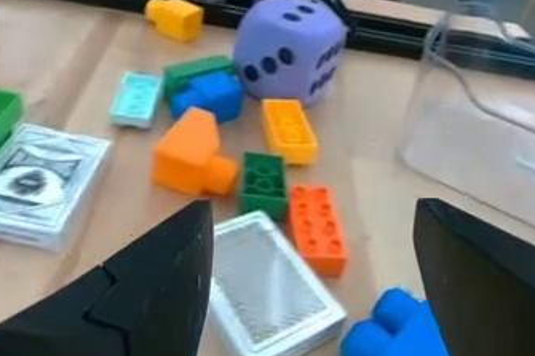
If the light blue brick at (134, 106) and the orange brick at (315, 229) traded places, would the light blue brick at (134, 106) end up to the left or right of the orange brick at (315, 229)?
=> Right.
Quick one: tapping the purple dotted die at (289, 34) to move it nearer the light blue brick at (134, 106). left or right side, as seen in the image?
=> Right.
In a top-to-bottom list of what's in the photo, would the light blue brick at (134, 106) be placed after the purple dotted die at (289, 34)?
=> Yes.
